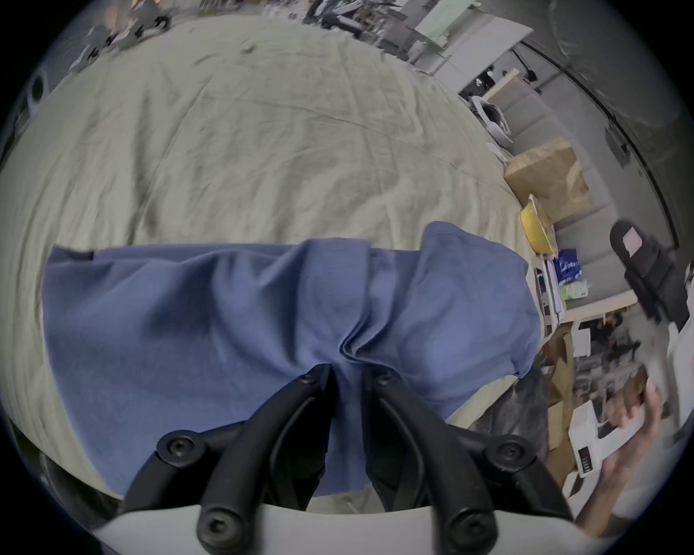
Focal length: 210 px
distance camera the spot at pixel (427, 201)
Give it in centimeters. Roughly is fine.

23 cm.

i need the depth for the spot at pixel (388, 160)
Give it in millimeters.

221 mm.

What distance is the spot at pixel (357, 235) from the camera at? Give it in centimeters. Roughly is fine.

17 cm.

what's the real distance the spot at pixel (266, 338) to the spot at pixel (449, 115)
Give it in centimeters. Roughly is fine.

68 cm.

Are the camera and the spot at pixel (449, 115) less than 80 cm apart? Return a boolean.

True

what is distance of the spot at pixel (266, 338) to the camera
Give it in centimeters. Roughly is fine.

11 cm.

